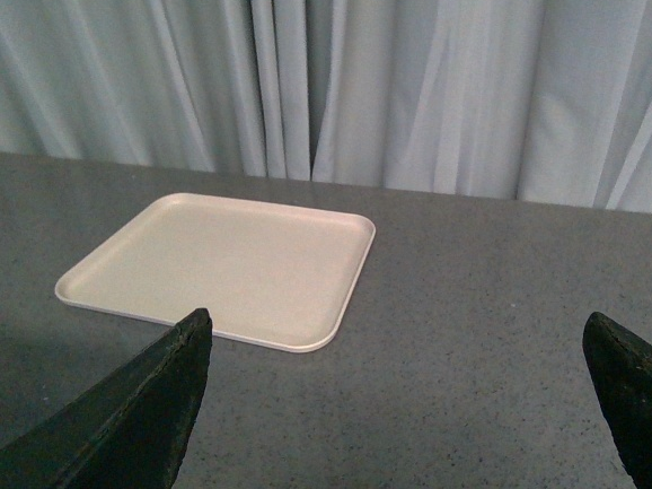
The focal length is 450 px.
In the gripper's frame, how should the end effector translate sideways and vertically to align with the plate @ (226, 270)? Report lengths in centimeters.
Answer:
left by 15.9, then down by 22.5
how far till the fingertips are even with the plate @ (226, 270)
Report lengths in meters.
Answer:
0.329
